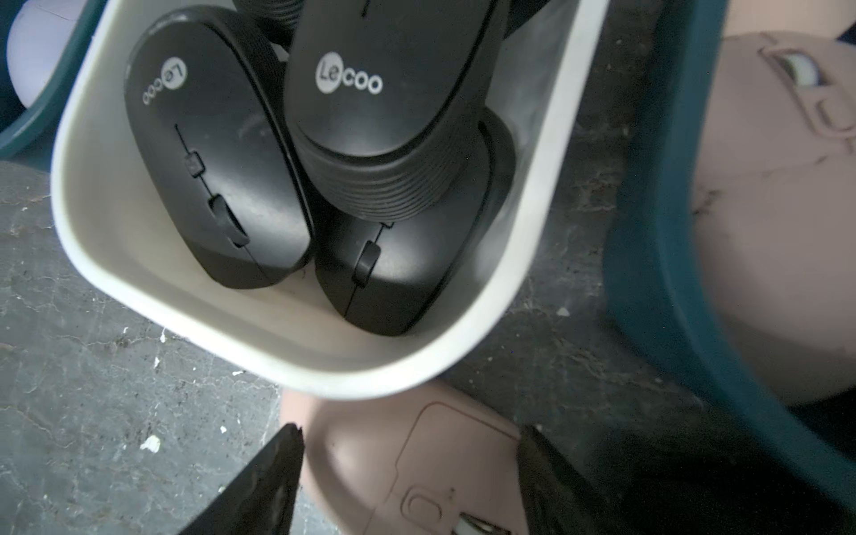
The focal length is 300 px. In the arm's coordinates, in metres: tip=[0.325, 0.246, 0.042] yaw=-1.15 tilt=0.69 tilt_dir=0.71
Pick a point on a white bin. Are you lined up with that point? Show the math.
White bin: at (150, 268)
Where the gripper would land if lowered straight down: (413, 438)
Error right in the picture ≈ -0.093 m
Error up in the picture ≈ 0.052 m
Picture right, in the arm's axes = (cos(yaw), sin(yaw)) = (cos(-1.15), sin(-1.15)) = (0.408, -0.913)
Picture up, in the arm's axes = (-sin(yaw), cos(yaw)) = (0.913, 0.408)
Move = error right * picture right + error up * picture up = -0.093 * (0.408, -0.913) + 0.052 * (0.913, 0.408) = (0.010, 0.106) m
New position = tip + move = (0.325, 0.246) + (0.010, 0.106) = (0.335, 0.352) m
Length of the move = sqrt(0.010^2 + 0.106^2) = 0.106 m
Lined up (within 0.02 m)? 0.106 >= 0.02, so no
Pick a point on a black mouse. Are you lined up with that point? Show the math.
Black mouse: at (203, 76)
Where the gripper would land if lowered straight down: (413, 438)
Error right in the picture ≈ -0.060 m
Error up in the picture ≈ 0.104 m
Picture right, in the arm's axes = (cos(yaw), sin(yaw)) = (cos(-1.15), sin(-1.15)) = (0.408, -0.913)
Picture up, in the arm's axes = (-sin(yaw), cos(yaw)) = (0.913, 0.408)
Move = error right * picture right + error up * picture up = -0.060 * (0.408, -0.913) + 0.104 * (0.913, 0.408) = (0.070, 0.097) m
New position = tip + move = (0.325, 0.246) + (0.070, 0.097) = (0.395, 0.343) m
Length of the move = sqrt(0.070^2 + 0.097^2) = 0.120 m
Lined up (within 0.02 m)? 0.120 >= 0.02, so no
